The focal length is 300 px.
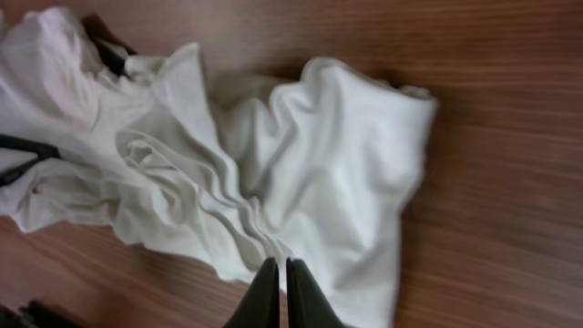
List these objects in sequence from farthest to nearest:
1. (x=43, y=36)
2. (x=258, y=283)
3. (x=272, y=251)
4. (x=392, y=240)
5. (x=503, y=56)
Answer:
(x=43, y=36), (x=272, y=251), (x=392, y=240), (x=503, y=56), (x=258, y=283)

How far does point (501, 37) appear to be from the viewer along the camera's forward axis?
142mm

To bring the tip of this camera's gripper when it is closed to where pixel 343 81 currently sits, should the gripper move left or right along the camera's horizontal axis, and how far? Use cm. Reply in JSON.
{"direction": "right", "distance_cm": 3.0}

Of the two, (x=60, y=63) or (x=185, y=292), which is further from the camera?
(x=185, y=292)

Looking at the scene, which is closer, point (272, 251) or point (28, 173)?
point (272, 251)

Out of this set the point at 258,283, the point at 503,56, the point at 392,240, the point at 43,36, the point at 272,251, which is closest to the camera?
the point at 258,283

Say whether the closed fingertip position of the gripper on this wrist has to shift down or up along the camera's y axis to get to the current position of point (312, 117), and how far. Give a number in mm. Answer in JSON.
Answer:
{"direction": "up", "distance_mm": 62}

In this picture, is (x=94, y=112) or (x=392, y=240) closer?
(x=392, y=240)

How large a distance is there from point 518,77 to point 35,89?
1.187 feet

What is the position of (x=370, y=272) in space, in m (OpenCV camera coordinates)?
(0.053, 0.071, 0.190)

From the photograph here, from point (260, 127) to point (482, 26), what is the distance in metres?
0.132

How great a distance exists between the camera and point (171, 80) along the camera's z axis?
196 millimetres

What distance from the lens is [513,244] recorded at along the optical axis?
6.48 inches

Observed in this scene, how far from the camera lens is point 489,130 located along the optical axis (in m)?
0.155

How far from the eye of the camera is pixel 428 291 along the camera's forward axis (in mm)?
192

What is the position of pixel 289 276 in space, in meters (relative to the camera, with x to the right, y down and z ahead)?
(0.000, 0.031, 0.080)

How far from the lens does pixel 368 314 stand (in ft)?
0.653

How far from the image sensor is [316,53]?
0.592ft

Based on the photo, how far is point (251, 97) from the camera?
19.9 centimetres

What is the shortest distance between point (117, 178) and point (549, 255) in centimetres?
32.4

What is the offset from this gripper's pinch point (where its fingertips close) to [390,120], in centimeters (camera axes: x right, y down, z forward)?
(5.4, -5.7, 6.1)

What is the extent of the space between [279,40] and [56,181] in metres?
0.245

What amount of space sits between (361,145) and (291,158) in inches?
1.84

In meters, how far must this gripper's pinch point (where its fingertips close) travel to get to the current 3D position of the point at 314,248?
0.108

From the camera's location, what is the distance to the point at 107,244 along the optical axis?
332mm

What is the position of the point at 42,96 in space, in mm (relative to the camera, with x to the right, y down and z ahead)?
(-223, -60, 264)

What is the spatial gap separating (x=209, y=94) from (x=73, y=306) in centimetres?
40.1
